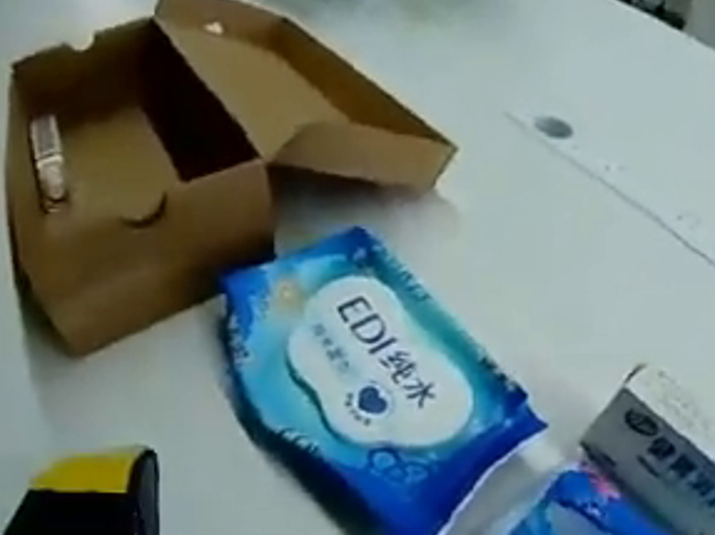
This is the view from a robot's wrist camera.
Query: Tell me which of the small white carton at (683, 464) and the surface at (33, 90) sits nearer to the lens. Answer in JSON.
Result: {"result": "small white carton at (683, 464)"}
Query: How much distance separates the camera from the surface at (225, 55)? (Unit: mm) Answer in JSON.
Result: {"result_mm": 449}
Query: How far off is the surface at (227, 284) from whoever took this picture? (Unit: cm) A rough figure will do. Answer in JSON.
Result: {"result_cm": 29}
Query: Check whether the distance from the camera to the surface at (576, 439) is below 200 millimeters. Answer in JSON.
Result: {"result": false}
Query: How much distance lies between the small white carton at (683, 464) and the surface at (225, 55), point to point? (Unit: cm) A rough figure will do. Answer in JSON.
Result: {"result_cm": 47}
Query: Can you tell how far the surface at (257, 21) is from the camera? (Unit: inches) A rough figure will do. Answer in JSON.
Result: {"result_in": 21}
